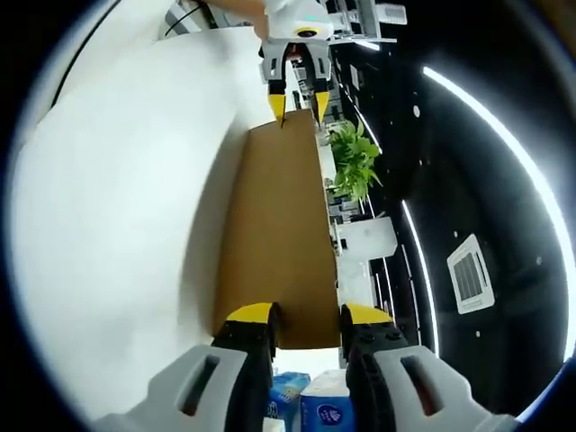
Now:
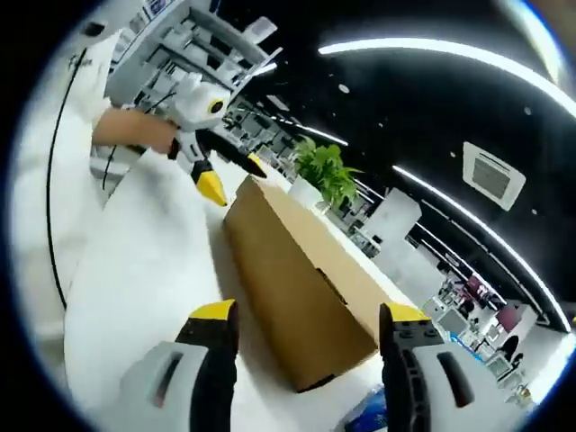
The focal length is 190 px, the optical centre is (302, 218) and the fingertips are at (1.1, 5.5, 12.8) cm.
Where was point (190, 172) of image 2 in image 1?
[267, 82]
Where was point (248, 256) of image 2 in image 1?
[252, 178]
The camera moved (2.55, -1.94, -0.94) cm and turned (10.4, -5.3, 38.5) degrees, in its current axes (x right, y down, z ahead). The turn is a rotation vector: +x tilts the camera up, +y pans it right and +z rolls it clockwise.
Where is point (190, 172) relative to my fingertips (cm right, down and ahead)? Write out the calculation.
Same point in image 1: (267, 82)
Lens distortion: too large to triangulate
Depth by eye ≈ 20.3 cm
Right of the camera ≈ -14.1 cm
Down from the camera ≈ -5.9 cm
Offset = (right, down, depth) − fingertips = (-14.1, -5.9, 20.3) − (1.1, 5.5, 12.8) = (-15.2, -11.4, 7.5) cm
Is that point where the fingertips would close? no
